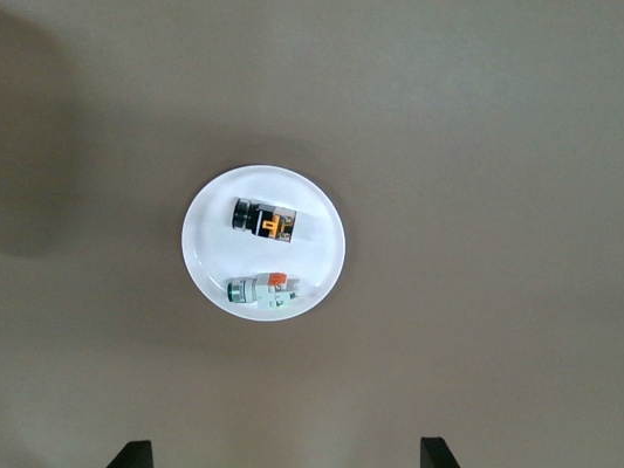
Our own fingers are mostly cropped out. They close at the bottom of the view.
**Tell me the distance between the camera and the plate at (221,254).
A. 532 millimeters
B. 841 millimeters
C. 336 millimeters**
A

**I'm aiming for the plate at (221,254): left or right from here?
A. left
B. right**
A

